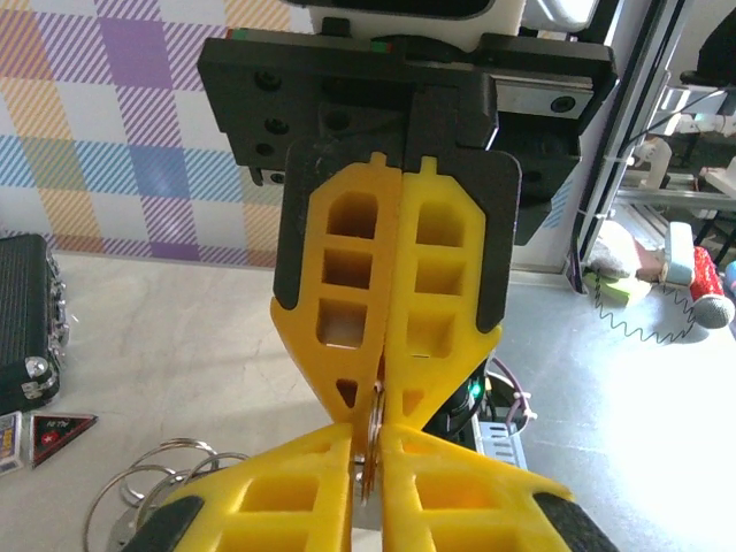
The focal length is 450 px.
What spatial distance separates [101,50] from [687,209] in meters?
1.239

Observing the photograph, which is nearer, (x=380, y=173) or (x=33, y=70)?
(x=380, y=173)

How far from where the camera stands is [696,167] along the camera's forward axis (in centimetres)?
116.6

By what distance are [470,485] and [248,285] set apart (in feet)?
2.126

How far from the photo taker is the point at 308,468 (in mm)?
73

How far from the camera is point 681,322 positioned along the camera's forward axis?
666 mm

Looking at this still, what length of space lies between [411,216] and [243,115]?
5.5 cm

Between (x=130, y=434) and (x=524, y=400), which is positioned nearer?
(x=130, y=434)

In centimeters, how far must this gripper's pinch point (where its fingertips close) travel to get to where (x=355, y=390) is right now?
1.3

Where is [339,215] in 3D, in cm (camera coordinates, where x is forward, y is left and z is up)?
(10.4, 0.5, 1.4)

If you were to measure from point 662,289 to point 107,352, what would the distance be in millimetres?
834

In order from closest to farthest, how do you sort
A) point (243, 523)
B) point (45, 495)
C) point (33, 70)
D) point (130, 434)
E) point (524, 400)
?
1. point (243, 523)
2. point (45, 495)
3. point (130, 434)
4. point (524, 400)
5. point (33, 70)

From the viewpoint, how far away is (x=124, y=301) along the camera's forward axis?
64.1cm

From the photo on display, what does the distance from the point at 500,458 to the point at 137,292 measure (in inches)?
21.18

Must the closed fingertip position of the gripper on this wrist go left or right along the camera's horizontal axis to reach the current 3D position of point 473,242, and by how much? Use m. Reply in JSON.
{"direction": "right", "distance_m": 0.024}

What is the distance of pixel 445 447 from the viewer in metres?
0.078

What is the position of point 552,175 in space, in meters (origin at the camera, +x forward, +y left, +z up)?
(0.134, -0.057, 0.030)

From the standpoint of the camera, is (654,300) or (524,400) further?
(654,300)

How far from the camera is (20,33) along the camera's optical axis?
0.628 meters

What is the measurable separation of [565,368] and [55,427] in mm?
592

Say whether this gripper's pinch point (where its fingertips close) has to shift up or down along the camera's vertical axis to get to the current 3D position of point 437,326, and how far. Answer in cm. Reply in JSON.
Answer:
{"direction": "up", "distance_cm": 2.4}

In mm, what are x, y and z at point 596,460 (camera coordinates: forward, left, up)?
(473, -248, -194)

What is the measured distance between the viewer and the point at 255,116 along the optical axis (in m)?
0.119

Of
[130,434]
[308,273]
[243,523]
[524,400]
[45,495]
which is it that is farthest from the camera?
[524,400]

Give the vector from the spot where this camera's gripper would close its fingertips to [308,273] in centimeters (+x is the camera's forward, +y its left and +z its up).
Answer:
(0.6, 1.2, 3.6)

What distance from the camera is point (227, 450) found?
18.09 inches

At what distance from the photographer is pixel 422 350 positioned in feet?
0.354
